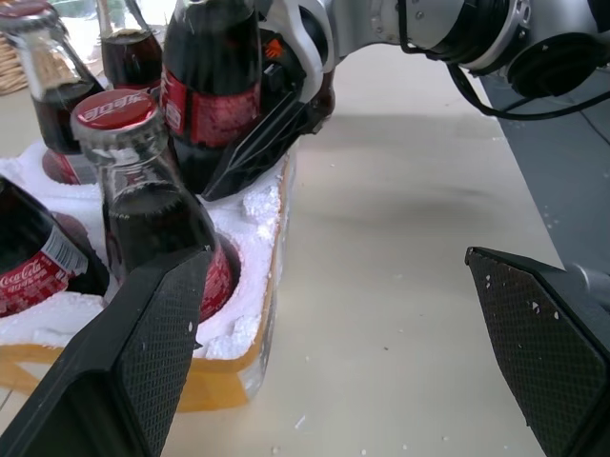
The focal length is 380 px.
> Please tell me the depth of the spot at pixel (176, 71) as seen from the camera. Use a full sentence.
The estimated depth of the spot at pixel (176, 71) from the camera is 17.6 centimetres.
> For my depth test, please say which of the spot at pixel (287, 183) and the spot at pixel (144, 197) is the farther object. Use a full sentence.
Between the spot at pixel (144, 197) and the spot at pixel (287, 183), the one that lies farther from the camera is the spot at pixel (287, 183).
> What's the depth to the spot at pixel (256, 39)? Use a full sentence.
The distance from the camera to the spot at pixel (256, 39) is 17.4 centimetres.
> From the camera, how far is the spot at pixel (4, 385)? Use a full sentence.
The depth of the spot at pixel (4, 385) is 20.5 centimetres.
> What's the z-distance of the spot at pixel (551, 378) from the camera? Use a full sentence.
Looking through the camera, the spot at pixel (551, 378) is about 6.8 centimetres away.
> Tell me the distance between the spot at pixel (551, 378) and the spot at pixel (172, 125). Use a full sentence.
The real-world distance between the spot at pixel (551, 378) and the spot at pixel (172, 125) is approximately 19.0 centimetres.
> How far away does the spot at pixel (172, 125) sit from the point where this was shot? Use a full sentence.
The distance between the lens and the spot at pixel (172, 125) is 19.5 centimetres.
> how far the spot at pixel (4, 385) from the spot at pixel (176, 71)
Use a full sentence.
The distance of the spot at pixel (4, 385) from the spot at pixel (176, 71) is about 19.5 centimetres.
